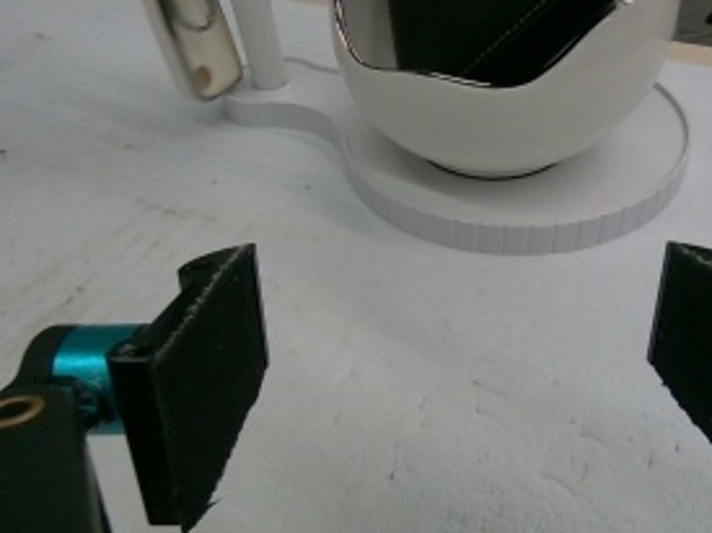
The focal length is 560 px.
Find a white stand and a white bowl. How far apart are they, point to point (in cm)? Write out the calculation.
White stand: pixel (560, 210), depth ≈ 22.9 cm
White bowl: pixel (485, 130), depth ≈ 19.9 cm
Difference in the image plane ≈ 4.2 cm
Depth difference = 22.9 - 19.9 = 3.0 cm
Straight-line distance = √(difference in the image plane² + depth difference²) = √(4.2² + 3.0²) = 5.2 cm
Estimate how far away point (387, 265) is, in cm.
23.1
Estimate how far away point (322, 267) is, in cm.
23.2
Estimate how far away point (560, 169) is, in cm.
24.8
